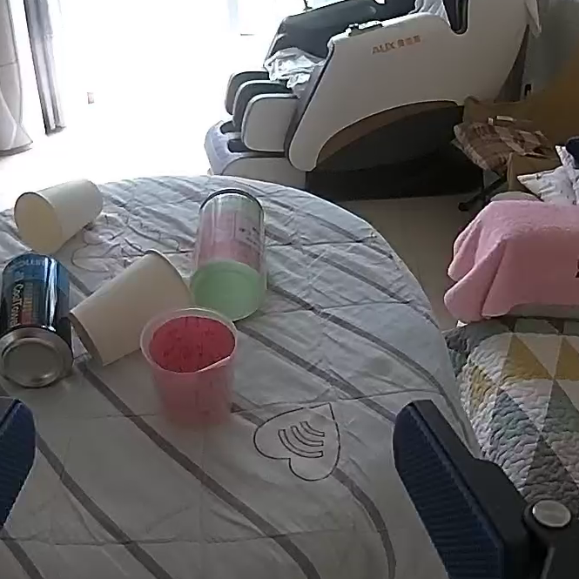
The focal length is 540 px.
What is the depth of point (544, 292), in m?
0.868
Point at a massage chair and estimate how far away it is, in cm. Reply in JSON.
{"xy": [387, 79], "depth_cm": 175.4}
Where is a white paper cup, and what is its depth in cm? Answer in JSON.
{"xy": [131, 308], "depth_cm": 41.9}
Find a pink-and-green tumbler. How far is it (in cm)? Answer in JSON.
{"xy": [231, 253], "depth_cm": 44.9}
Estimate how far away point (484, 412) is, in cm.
80.5
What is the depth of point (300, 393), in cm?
39.4
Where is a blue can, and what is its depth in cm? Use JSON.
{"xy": [32, 319], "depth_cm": 39.4}
